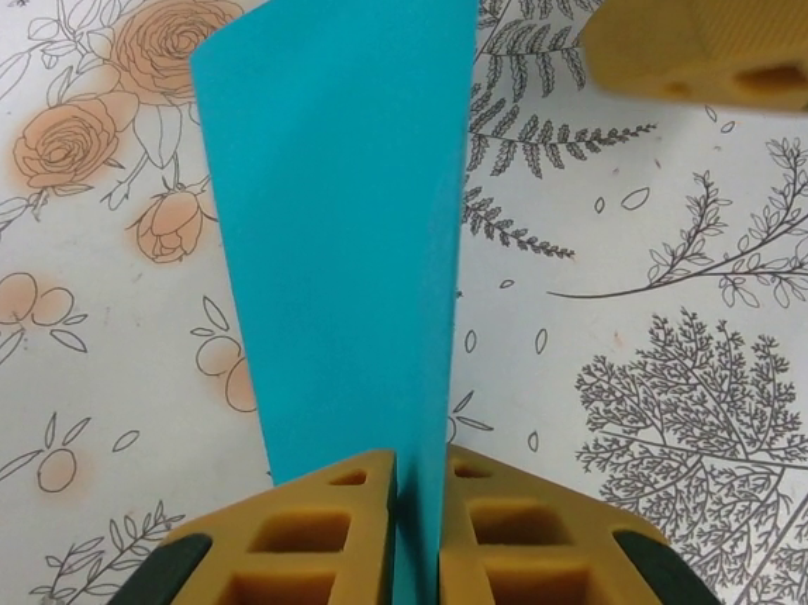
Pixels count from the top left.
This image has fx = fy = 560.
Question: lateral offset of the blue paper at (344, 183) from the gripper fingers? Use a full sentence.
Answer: For the fingers to line up with the blue paper at (344, 183), the hand should shift 0.014 m left.

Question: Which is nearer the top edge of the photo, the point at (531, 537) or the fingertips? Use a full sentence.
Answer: The fingertips are closer to the top edge than the point at (531, 537).

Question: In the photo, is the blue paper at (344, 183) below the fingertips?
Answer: No.

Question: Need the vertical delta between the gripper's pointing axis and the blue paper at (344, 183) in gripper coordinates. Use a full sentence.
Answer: According to the wrist camera, the blue paper at (344, 183) sits relative to the claw's center line at 0.036 m up.

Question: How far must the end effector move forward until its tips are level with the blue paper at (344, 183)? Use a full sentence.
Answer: In the gripper's forward direction, the gap from the tips to the blue paper at (344, 183) measures 0.047 m.

